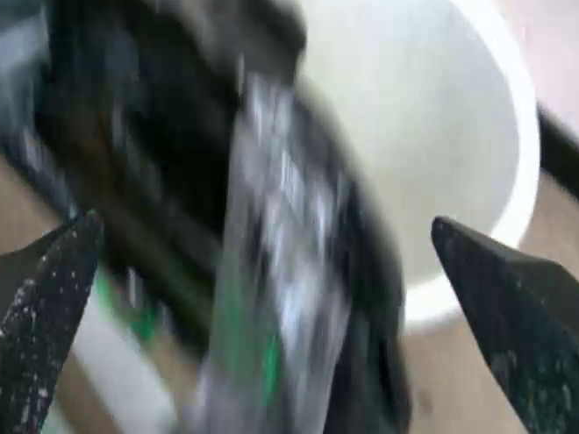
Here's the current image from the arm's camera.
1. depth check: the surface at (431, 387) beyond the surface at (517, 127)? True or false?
True
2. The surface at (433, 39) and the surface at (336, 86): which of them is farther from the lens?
The surface at (336, 86), it's more distant.
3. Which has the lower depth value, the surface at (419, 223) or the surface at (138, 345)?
The surface at (419, 223), I think.
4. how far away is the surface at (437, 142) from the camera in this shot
Maybe 14.0 inches.
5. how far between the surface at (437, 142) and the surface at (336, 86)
Around 4.0 inches, point to point.
